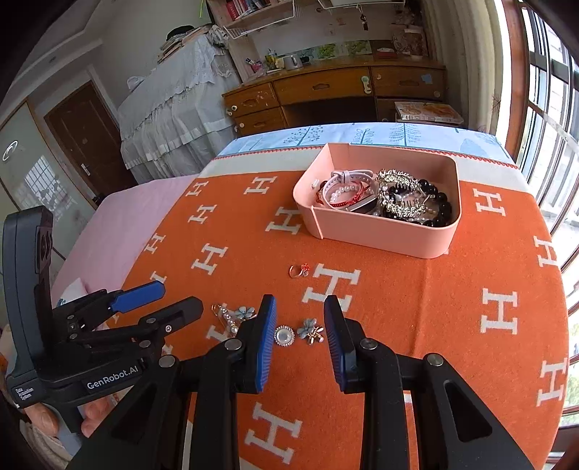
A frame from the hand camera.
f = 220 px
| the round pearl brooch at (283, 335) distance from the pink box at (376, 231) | 5.1 in |
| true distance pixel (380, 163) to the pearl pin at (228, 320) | 10.6 in |
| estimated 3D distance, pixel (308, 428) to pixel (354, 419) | 1.5 in |
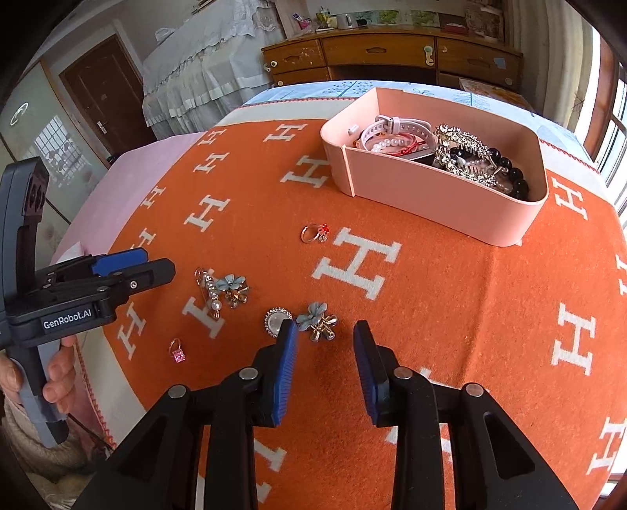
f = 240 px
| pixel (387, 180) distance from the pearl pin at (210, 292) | 6.1 in |
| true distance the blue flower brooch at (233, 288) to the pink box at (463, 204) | 6.4 in |
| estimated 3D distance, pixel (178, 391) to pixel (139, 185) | 37.8 in |
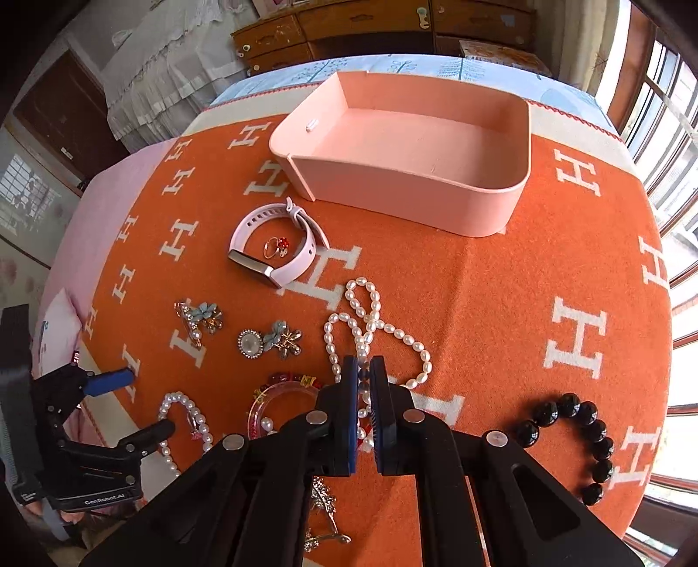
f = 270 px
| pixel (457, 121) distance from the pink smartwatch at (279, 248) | 7.6 in |
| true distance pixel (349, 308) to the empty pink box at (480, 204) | 3.8 in |
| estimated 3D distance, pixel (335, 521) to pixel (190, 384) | 5.6 in |
